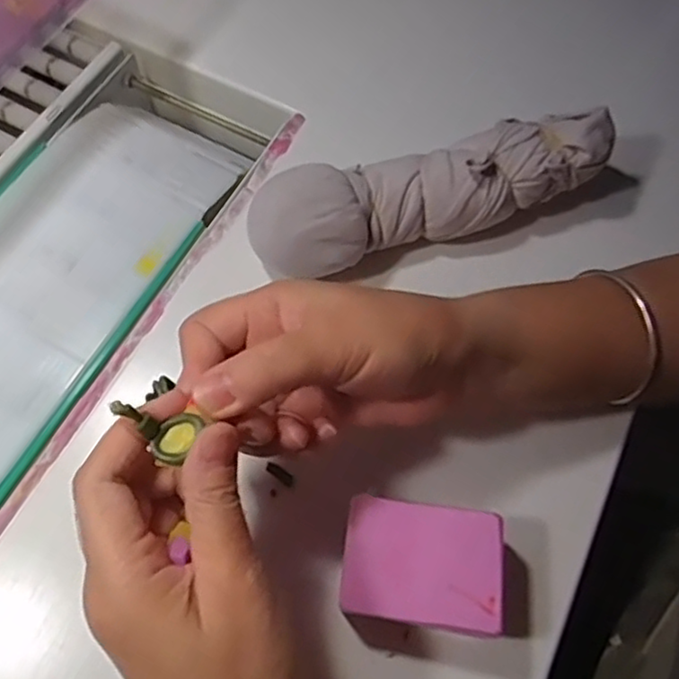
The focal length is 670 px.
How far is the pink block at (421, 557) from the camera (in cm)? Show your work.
Edges: (343, 552), (504, 575)
Actual span ≈ 7.3 cm
Apparent span = √((504 - 343)² + (575 - 552)²) = 163 px
Depth = focal length × actual span / apparent span = 670 × 7.3 / 163 = 30.0 cm
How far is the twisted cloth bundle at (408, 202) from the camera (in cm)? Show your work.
Edges: (247, 238), (612, 147)
Actual span ≈ 21.3 cm
Apparent span = √((612 - 247)² + (238 - 147)²) = 376 px
Depth = focal length × actual span / apparent span = 670 × 21.3 / 376 = 38.0 cm
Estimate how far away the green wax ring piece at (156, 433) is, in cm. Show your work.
Edges: (111, 412), (207, 423)
Actual span ≈ 3.5 cm
Apparent span = √((207 - 111)² + (423 - 412)²) = 97 px
Depth = focal length × actual span / apparent span = 670 × 3.5 / 97 = 24.2 cm
